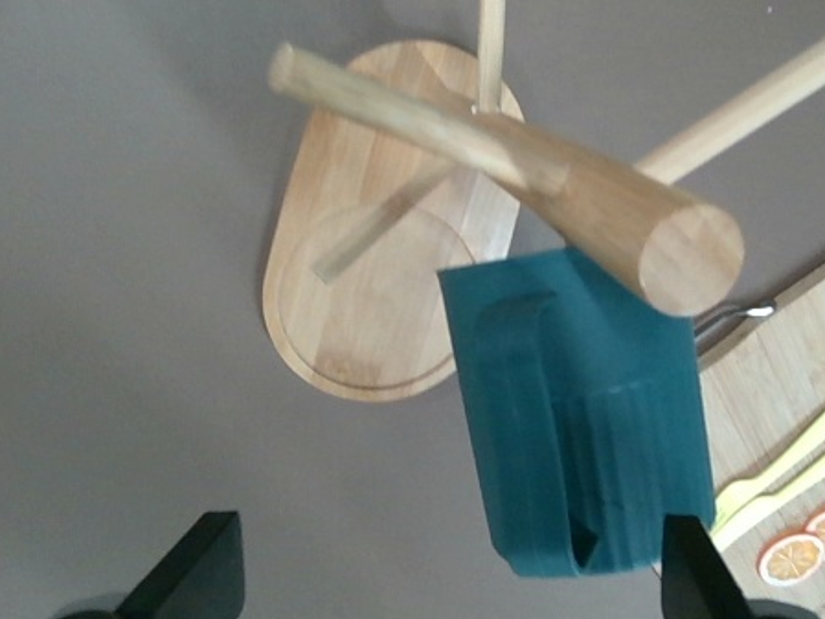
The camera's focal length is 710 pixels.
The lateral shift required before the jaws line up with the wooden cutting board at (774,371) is 0.214 m to the right.
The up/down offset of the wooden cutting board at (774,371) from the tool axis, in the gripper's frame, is 0.032 m down.
